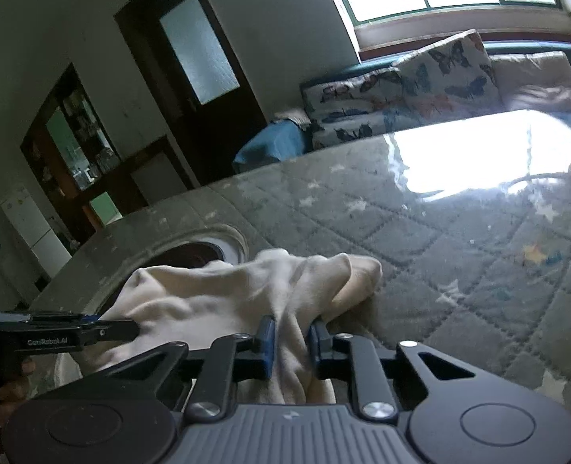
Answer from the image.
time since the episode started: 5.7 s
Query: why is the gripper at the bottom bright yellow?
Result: it's actually black, not yellow.
Query: Can you estimate how far the point seen at (x=450, y=255) is from point (x=195, y=39)? A rough figure will do.
Result: Straight line: 9 ft.
Query: Point (x=330, y=35) and the point seen at (x=450, y=255): which is further from the camera?
Result: Point (x=330, y=35) is the farther one.
Query: Point (x=195, y=39) is less than 3 ft from camera, true?
Result: No.
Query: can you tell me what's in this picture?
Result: a crumpled pale cloth lies on a grey patterned surface in front of a black gripper, with patterned cushions, a window and dark wooden furniture behind.
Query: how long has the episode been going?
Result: 5.7 seconds
Query: Point (x=189, y=70) — depth? A rough figure will do.
Result: The depth is 8 ft.
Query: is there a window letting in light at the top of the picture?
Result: yes, there is
